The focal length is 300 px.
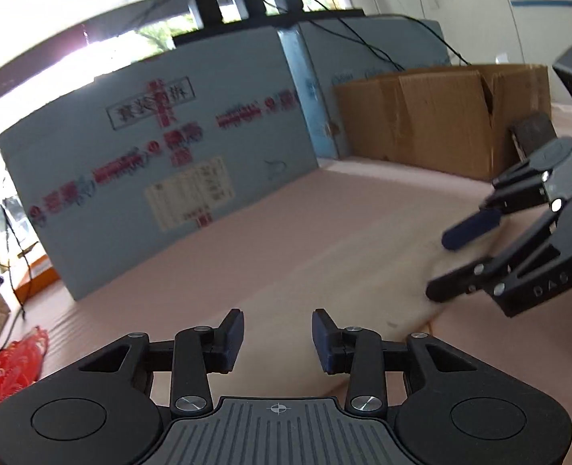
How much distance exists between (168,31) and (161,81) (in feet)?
11.613

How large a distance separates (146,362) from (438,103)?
39.7 cm

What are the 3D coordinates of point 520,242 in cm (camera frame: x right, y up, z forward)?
(12.9, -0.4, 12.8)

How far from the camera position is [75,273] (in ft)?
1.163

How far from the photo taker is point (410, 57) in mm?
571

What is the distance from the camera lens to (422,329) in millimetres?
172

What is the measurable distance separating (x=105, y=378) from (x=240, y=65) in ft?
1.544

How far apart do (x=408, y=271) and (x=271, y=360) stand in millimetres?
128

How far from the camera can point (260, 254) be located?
32.5 cm

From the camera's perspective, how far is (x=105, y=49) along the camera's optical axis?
249.0 cm

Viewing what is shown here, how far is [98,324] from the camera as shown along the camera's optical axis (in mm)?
289

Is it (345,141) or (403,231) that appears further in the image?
(345,141)

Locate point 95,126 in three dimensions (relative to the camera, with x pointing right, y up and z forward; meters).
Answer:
(-0.261, 0.148, 0.334)

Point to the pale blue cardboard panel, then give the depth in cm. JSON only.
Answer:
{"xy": [167, 191], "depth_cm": 41.3}

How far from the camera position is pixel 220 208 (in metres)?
0.462

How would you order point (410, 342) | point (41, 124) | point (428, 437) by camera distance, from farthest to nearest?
point (41, 124), point (410, 342), point (428, 437)

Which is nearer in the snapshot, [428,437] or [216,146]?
[428,437]

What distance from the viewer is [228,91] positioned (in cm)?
42.2
